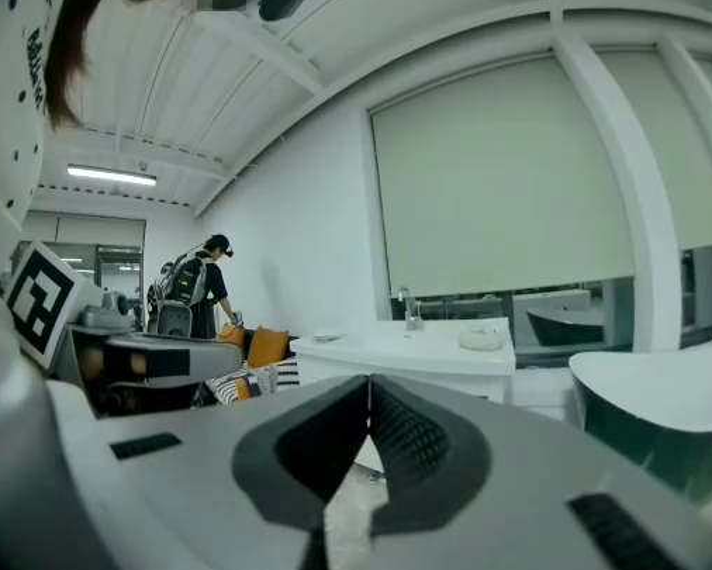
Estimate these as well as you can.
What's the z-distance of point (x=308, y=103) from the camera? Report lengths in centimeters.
Around 145.3cm.
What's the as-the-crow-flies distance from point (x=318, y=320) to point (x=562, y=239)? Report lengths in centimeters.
Best guess: 173.3cm.
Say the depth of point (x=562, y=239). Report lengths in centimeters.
Its depth is about 84.0cm.
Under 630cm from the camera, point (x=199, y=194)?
yes
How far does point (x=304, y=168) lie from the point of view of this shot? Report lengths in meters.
1.734m or so.
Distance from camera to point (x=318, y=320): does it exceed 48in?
yes
